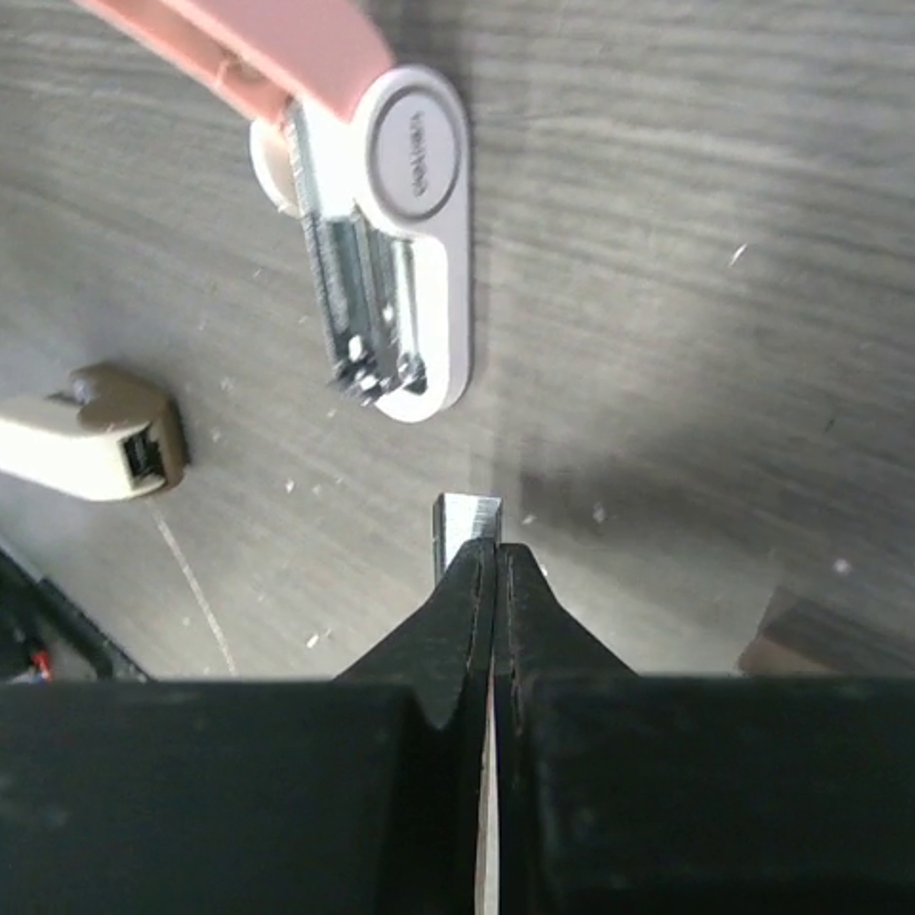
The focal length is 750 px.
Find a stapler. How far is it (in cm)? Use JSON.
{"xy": [357, 134], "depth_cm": 11.2}
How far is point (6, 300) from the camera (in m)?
0.29
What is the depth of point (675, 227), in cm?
11.3
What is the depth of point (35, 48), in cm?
20.6
